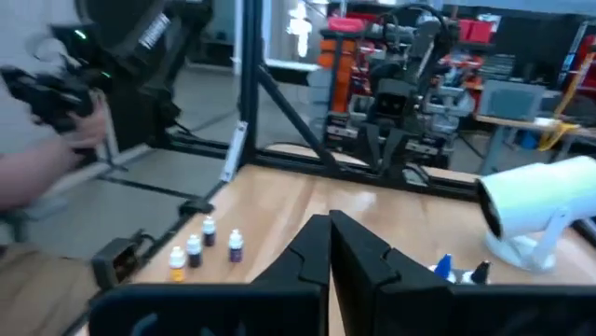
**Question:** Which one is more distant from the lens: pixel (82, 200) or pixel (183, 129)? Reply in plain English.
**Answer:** Pixel (82, 200) is farther.

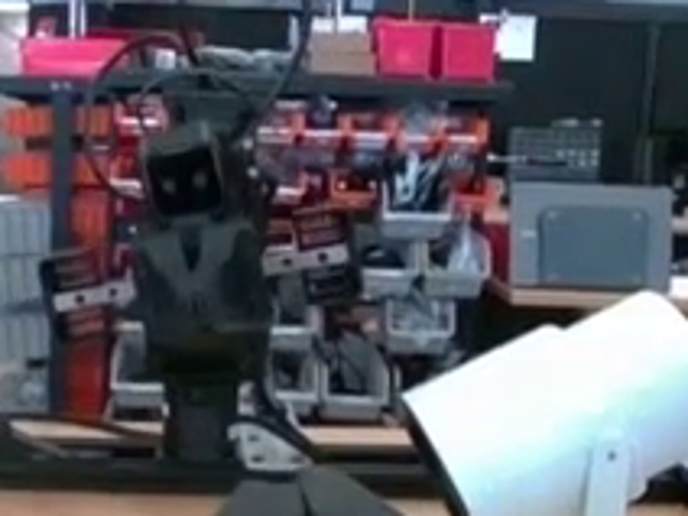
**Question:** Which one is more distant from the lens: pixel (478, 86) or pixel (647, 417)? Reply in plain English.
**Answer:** Pixel (478, 86) is farther.

